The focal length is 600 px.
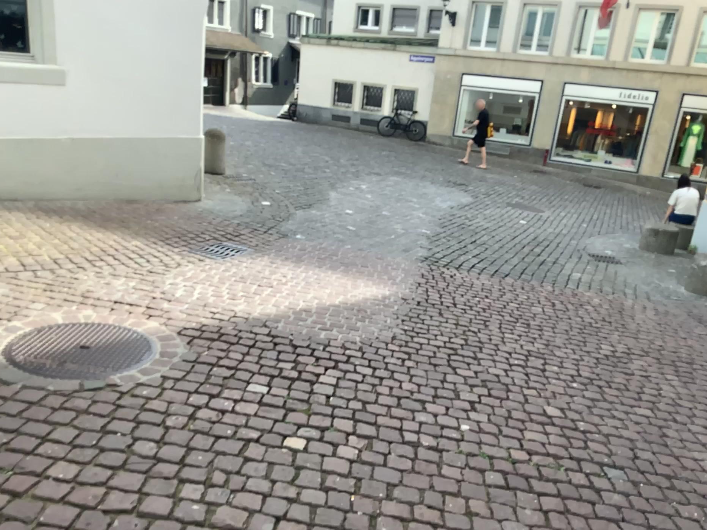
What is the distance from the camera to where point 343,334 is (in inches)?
152

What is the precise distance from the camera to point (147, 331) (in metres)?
3.44

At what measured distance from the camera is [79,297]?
3.84m

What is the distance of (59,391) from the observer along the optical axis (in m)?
2.67

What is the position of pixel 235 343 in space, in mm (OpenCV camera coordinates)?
(-681, 453, 3465)

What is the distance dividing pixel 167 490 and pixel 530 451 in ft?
5.19

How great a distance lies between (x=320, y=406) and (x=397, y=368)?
28.3 inches

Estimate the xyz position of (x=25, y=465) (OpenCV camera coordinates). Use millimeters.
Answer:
(-1165, 712, 2120)

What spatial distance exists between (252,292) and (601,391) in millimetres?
2415

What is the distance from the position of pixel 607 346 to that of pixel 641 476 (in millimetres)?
1934

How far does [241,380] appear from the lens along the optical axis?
3.02m

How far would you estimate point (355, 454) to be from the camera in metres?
2.50

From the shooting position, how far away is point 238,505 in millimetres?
2066

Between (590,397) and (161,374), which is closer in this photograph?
(161,374)

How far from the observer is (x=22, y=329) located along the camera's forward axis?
3247mm

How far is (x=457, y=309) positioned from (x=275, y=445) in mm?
2609

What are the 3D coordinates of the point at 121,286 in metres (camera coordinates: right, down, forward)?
(-1.61, 0.15, 4.16)

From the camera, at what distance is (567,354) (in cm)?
412

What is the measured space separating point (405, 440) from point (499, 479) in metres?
0.43
